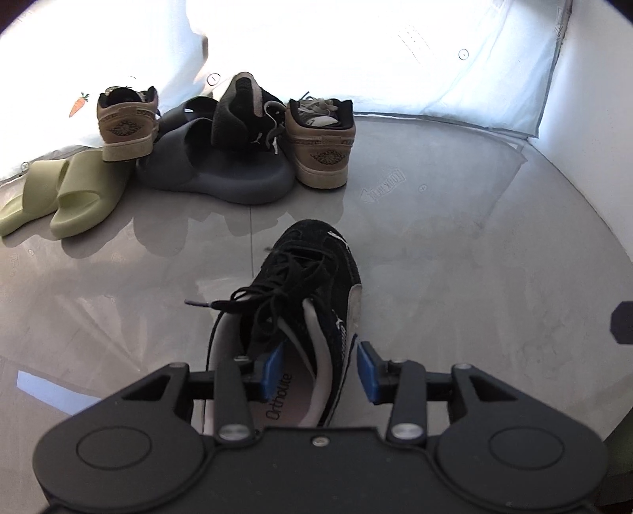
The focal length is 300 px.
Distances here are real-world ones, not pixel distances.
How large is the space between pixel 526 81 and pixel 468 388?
0.877 metres

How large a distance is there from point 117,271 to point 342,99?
541 mm

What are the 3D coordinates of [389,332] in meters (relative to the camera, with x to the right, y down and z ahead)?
(0.065, 0.054, 0.270)

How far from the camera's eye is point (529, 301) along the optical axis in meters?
0.306

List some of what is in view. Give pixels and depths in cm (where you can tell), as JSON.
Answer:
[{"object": "black suede sneaker", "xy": [312, 269]}, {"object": "grey slide", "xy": [221, 174], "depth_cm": 35.1}]

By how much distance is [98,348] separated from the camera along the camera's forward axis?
226 millimetres

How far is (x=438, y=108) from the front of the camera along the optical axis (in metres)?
0.592

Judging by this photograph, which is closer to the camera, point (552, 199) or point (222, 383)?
point (222, 383)

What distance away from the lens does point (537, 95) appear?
1.805ft

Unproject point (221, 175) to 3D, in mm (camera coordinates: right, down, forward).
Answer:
(-129, -130, 350)

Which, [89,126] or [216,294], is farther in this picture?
[89,126]

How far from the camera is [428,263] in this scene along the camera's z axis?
1.077 feet

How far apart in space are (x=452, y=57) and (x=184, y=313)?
0.706 m

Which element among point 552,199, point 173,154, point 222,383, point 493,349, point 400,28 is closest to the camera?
point 222,383

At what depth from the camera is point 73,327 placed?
234 millimetres

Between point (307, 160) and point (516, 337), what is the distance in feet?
1.104

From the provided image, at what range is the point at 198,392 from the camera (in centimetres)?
9.1

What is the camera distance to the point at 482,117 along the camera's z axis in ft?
2.021
